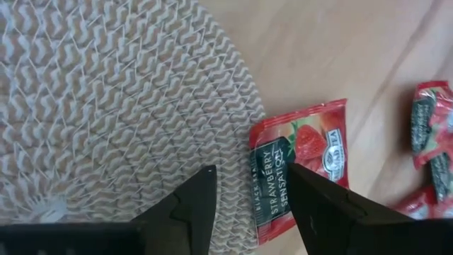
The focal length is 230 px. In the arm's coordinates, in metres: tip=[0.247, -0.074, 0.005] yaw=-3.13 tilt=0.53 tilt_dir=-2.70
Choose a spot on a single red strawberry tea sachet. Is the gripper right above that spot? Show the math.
Single red strawberry tea sachet: pixel (309, 143)
Going straight down, the gripper lands at: (237, 163)
Gap right in the picture ~ 0.039 m
Gap up in the picture ~ 0.009 m
Picture right, in the arm's axes = (cos(yaw), sin(yaw)) = (cos(-3.13), sin(-3.13)) = (-1.000, -0.012)
Picture up, in the arm's axes = (-sin(yaw), cos(yaw)) = (0.012, -1.000)
Move = gap right * picture right + gap up * picture up = 0.039 * (-1.000, -0.012) + 0.009 * (0.012, -1.000) = (-0.039, -0.009) m
Goal = tip + move = (0.247, -0.074) + (-0.039, -0.009) = (0.208, -0.083) m
Distance to move = sqrt((-0.039)**2 + (-0.009)**2) = 0.040 m
Lined up (within 0.02 m)? 0.040 >= 0.02, so no
